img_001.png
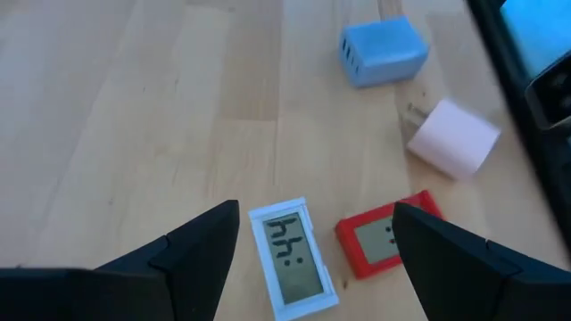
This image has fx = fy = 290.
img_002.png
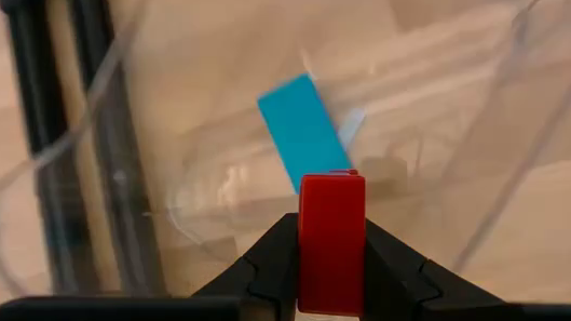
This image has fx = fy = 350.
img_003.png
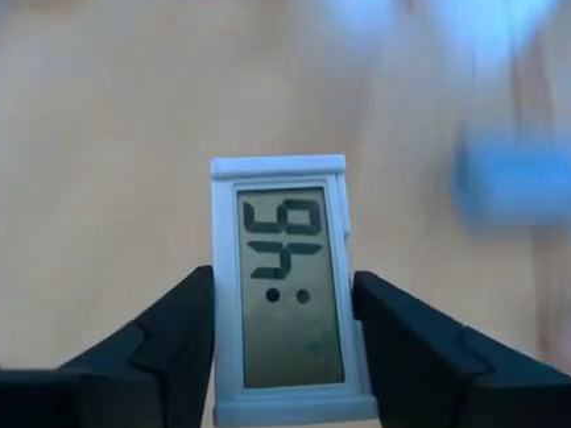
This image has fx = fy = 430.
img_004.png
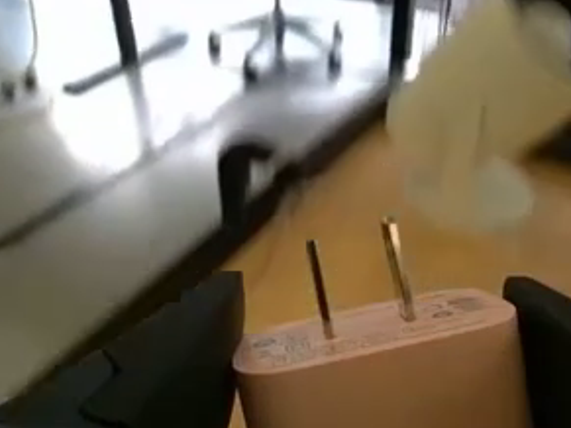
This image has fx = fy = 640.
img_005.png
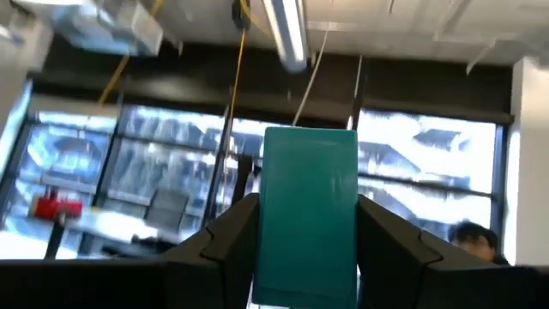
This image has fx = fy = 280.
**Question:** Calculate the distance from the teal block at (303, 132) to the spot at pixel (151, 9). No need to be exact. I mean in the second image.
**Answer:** I get 15 centimetres.

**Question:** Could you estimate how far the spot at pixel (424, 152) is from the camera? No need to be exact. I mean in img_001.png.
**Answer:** The spot at pixel (424, 152) sits about 21 centimetres away.

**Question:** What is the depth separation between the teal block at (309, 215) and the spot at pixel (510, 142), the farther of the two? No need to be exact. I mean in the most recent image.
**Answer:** I'd say 270 centimetres.

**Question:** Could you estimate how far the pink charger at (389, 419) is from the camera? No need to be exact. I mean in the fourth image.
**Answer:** The depth is 9 centimetres.

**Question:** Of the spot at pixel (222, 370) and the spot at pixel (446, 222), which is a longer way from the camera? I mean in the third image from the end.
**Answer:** The spot at pixel (446, 222), it's more distant.

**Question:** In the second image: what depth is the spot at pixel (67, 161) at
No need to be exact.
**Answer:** It's 26 centimetres away.

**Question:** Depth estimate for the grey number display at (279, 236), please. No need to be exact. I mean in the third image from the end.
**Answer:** I'd say 10 centimetres.

